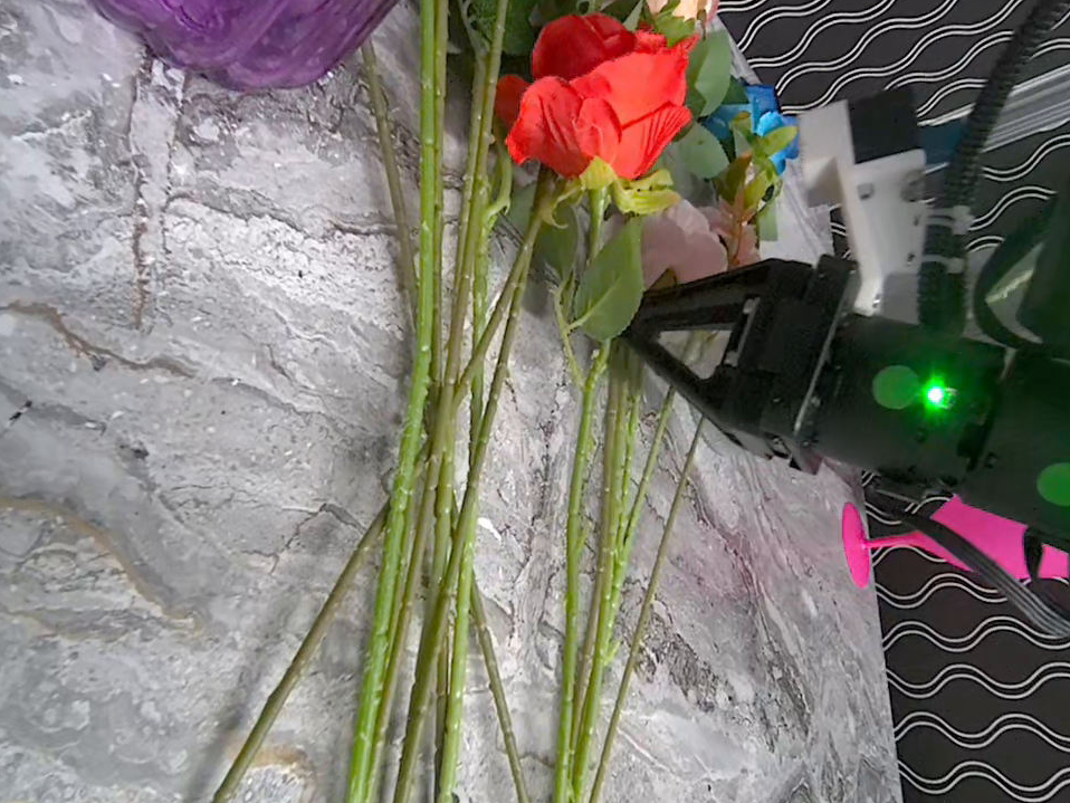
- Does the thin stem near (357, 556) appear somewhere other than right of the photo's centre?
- yes
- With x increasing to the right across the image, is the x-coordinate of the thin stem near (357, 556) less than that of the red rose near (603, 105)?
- yes
